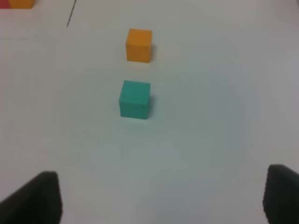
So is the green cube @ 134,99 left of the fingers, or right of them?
Left
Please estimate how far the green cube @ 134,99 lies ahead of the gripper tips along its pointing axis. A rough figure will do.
11 in
